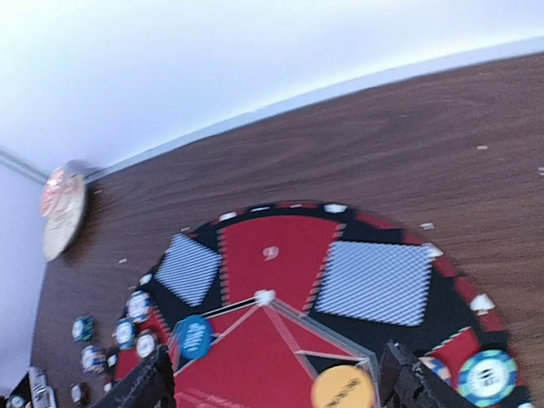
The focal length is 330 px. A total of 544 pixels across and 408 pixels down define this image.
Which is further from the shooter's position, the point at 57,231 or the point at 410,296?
the point at 57,231

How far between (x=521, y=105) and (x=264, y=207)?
0.277m

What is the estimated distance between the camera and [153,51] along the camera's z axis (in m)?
0.340

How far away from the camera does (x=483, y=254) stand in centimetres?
20.9

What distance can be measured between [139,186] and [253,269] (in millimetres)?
287

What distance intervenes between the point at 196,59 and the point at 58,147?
1.376ft

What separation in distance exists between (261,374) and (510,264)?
8.91 inches

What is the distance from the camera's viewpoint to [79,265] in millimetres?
526

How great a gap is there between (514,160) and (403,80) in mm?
146

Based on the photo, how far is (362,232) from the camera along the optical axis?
0.881ft

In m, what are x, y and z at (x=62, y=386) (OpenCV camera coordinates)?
(-0.372, 0.329, 0.433)

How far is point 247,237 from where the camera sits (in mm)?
335

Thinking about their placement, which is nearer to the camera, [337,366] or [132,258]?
[337,366]

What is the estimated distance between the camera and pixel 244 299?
307 mm

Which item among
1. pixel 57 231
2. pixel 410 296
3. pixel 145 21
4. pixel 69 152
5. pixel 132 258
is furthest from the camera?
pixel 57 231

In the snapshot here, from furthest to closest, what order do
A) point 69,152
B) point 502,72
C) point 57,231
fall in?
point 57,231, point 69,152, point 502,72

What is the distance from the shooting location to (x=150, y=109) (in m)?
0.445

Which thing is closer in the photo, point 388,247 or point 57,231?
point 388,247

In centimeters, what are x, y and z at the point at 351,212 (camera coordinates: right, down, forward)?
(7.0, 0.8, 28.1)

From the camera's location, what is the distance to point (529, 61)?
0.231 metres

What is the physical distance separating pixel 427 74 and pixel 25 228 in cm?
87.3

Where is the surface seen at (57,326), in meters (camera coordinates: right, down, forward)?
(-0.413, 0.240, 0.504)

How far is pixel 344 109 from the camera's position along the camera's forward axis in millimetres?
335
